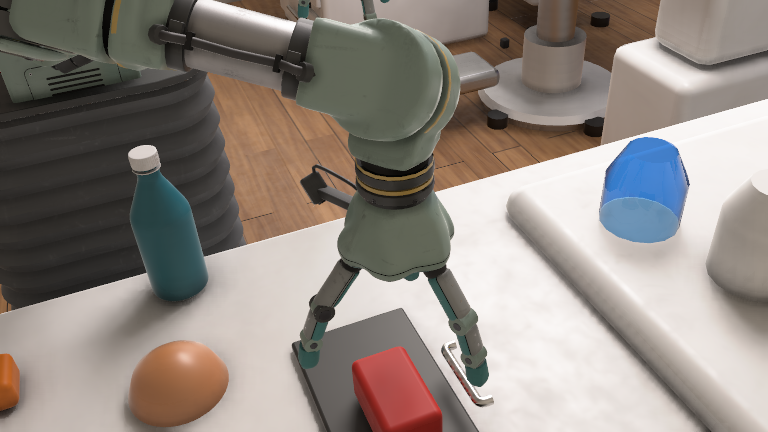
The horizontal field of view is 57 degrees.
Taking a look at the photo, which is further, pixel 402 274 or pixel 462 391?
pixel 462 391

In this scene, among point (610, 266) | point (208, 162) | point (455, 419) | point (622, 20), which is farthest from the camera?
point (622, 20)

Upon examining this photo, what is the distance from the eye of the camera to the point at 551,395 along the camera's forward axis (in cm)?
75.3

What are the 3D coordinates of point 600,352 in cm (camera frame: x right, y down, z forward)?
(24.2, 15.3, 79.7)

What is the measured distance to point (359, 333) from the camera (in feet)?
2.701

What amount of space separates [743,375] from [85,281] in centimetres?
93.8

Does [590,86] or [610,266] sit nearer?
[610,266]

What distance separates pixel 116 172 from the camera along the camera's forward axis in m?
1.053

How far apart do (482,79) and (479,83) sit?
2.0cm

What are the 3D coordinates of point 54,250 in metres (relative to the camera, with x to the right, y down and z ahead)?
(-0.499, 0.052, 1.079)

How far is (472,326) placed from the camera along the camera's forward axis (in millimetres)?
567

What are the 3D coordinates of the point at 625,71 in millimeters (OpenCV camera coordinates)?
(782, -468, 2305)

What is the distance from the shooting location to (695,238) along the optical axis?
88.5cm

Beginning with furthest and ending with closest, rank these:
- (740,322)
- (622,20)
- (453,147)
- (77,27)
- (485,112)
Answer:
(622,20)
(485,112)
(453,147)
(740,322)
(77,27)

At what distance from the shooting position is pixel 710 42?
209.4 centimetres

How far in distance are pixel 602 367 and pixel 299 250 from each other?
419 millimetres

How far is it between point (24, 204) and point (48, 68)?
8.14 inches

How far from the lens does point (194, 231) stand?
2.861 feet

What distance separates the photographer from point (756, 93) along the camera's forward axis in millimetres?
2198

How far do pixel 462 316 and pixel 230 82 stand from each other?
3148 mm

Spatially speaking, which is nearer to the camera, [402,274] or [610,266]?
[402,274]

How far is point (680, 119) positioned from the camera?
7.046 feet

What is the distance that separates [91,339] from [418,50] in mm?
603
